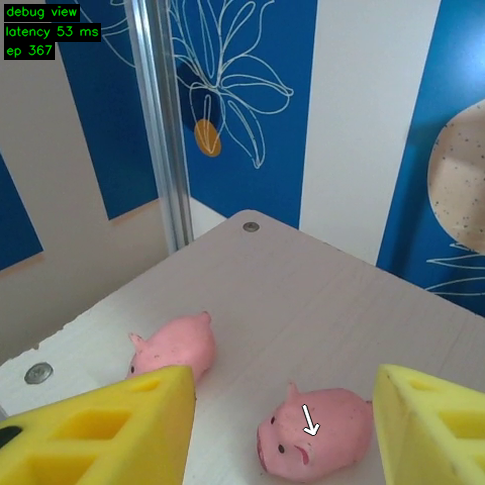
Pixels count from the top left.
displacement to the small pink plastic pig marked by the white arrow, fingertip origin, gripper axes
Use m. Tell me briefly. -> About 0.011 metres right, 0.060 metres down and 0.032 metres forward.
